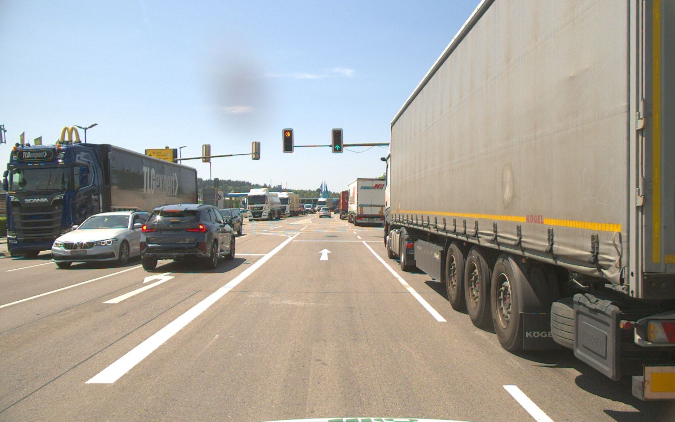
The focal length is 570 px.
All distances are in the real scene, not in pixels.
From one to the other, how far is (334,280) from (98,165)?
13.5 m

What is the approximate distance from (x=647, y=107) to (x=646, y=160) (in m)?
0.30

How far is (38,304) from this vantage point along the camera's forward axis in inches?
366

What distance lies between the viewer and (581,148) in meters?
4.31

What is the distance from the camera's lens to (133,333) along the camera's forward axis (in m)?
7.07

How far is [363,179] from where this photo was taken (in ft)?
157

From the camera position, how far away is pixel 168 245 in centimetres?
1388

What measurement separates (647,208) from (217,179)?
7753 cm

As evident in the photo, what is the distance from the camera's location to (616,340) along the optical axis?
3895 millimetres

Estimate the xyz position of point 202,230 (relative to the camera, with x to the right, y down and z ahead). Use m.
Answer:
(-3.51, 0.54, 14.17)

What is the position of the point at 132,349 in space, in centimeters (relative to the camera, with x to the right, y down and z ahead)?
(-231, 148, 621)

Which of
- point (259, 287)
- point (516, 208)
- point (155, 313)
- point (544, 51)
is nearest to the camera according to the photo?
point (544, 51)

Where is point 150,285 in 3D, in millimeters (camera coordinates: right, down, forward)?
(-3868, 1485, 11439)

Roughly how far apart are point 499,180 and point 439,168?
3439 mm

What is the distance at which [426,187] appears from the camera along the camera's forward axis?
1100 centimetres

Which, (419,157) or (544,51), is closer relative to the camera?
(544,51)

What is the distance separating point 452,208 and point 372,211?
39108 mm

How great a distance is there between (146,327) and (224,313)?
1299mm

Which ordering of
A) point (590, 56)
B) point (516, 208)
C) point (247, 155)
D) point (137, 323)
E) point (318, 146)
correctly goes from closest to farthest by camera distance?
1. point (590, 56)
2. point (516, 208)
3. point (137, 323)
4. point (318, 146)
5. point (247, 155)

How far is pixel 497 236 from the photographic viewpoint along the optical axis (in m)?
6.45

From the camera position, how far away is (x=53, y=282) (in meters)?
12.4

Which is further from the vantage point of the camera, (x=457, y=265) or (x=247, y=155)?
(x=247, y=155)

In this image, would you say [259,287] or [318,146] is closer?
[259,287]
